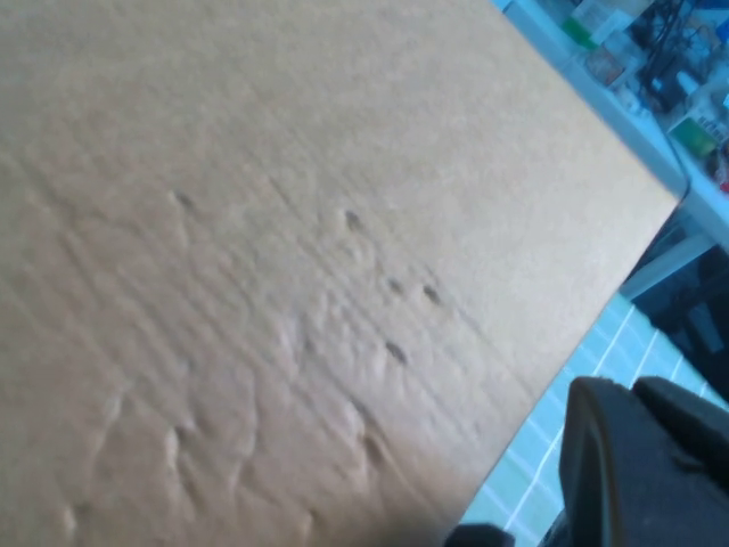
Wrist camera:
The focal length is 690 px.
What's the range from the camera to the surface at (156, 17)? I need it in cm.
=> Around 17.0 cm
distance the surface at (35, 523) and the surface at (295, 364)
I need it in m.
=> Around 0.052 m
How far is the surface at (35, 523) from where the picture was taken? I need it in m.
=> Around 0.098 m
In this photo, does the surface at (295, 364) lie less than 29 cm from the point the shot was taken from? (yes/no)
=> Yes
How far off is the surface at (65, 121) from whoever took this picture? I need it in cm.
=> Around 13.8 cm
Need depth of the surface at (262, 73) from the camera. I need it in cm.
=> Around 18.0 cm
